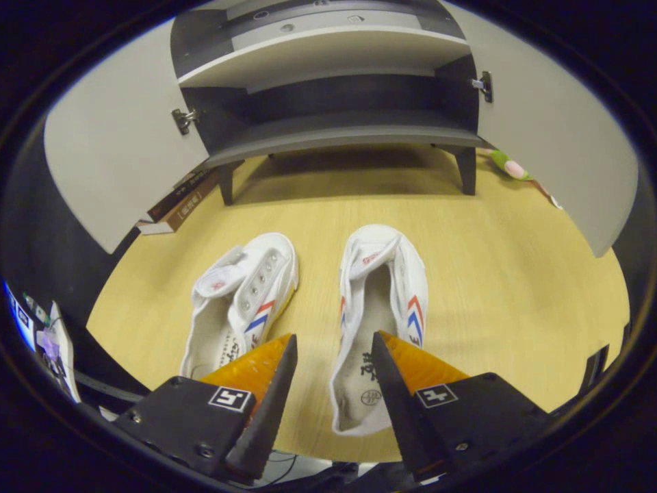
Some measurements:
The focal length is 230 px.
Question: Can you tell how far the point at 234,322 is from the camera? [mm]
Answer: approx. 150 millimetres

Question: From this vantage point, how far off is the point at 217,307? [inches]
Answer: approx. 6.7 inches

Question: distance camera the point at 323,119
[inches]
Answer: approx. 14.5 inches

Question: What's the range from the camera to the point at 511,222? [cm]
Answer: approx. 25.6 centimetres

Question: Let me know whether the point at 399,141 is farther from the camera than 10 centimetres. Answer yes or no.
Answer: yes

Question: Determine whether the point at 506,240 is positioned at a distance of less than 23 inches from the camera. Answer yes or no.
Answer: yes

